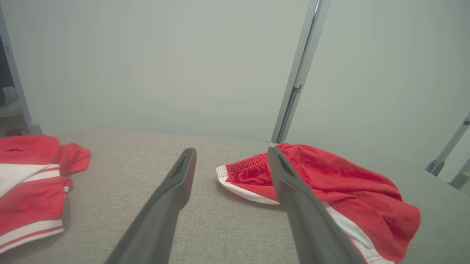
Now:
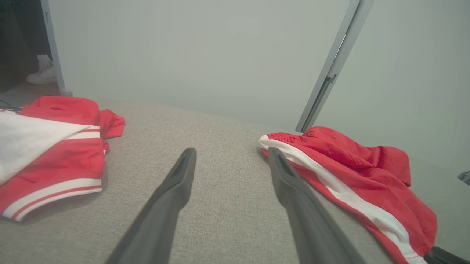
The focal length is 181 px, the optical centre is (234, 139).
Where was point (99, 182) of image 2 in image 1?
[60, 223]
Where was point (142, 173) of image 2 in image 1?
[107, 207]
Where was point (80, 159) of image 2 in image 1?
[39, 201]
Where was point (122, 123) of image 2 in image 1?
[88, 155]
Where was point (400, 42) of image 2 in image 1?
[355, 51]
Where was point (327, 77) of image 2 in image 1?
[294, 87]
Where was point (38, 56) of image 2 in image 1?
[3, 89]
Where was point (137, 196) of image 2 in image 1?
[101, 232]
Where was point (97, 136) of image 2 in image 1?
[57, 175]
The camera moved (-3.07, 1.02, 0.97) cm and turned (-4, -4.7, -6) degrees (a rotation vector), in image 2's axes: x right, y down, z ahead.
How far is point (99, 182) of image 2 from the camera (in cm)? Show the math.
Match in image 1: (60, 223)
Lens distortion: too large to triangulate
Depth ≈ 19.1 cm
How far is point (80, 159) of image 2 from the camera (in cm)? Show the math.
Match in image 1: (39, 201)
Lens distortion: too large to triangulate
Depth ≈ 19.4 cm
